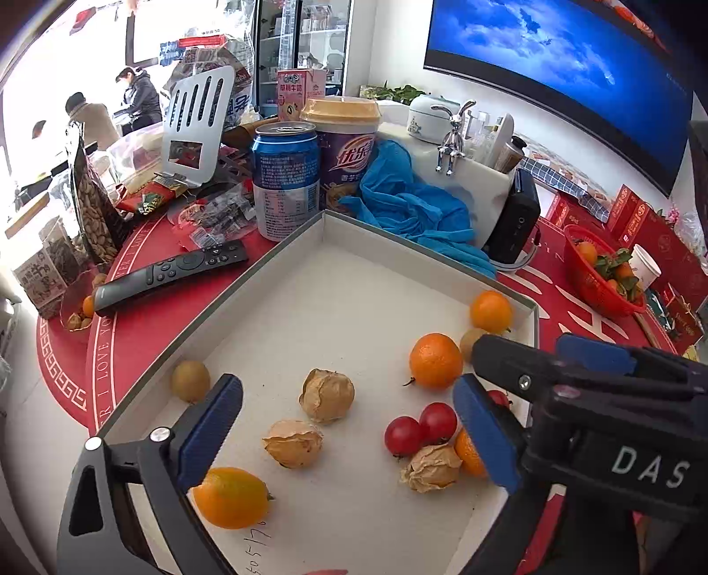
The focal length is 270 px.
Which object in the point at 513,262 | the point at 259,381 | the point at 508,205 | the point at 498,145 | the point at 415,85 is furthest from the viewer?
the point at 415,85

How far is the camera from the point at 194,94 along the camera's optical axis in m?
0.203

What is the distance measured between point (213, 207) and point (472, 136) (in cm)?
28.6

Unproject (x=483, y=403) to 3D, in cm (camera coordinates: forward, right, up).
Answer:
(7.7, 4.5, -3.3)

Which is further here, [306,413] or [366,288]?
[366,288]

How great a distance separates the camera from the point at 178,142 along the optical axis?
0.243m

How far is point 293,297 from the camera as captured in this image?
21.0cm

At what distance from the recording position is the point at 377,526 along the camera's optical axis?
0.108m

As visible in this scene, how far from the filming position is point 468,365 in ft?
0.577

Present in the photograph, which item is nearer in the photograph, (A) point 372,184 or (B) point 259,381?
(B) point 259,381

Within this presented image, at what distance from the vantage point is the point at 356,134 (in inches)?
8.59

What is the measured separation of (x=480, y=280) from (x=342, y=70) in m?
1.925

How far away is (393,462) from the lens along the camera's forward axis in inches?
5.29

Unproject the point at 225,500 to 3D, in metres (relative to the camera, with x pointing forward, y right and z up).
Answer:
(0.086, -0.053, -0.086)

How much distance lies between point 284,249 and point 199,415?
0.156m

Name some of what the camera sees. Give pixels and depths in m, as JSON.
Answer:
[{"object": "black remote", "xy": [171, 274], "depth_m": 0.198}, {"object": "purple cup", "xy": [348, 155], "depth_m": 0.233}, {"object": "blue can", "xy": [286, 177], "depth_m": 0.206}]

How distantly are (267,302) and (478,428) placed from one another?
0.171m

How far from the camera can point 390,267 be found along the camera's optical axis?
0.783ft
